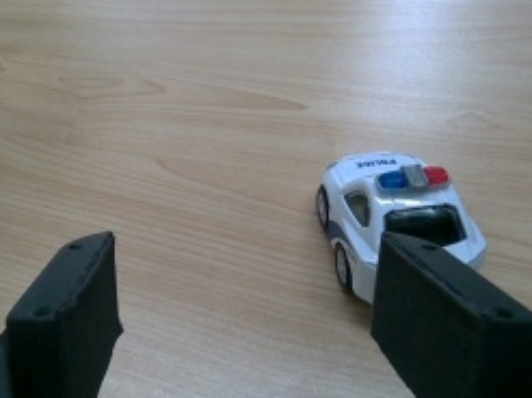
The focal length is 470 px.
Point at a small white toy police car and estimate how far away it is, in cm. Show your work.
Pixel: (386, 191)
Opposite edges: (329, 238), (456, 197)
Span in pixels = √((456 - 329)² + (238 - 197)²) = 133 px
Actual span ≈ 4.1 cm
Depth = focal length · actual span / span in pixels = 470 · 4.1 / 133 = 14.5 cm
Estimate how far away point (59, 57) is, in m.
0.269
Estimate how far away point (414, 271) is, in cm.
8.5
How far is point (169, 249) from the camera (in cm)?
18.0
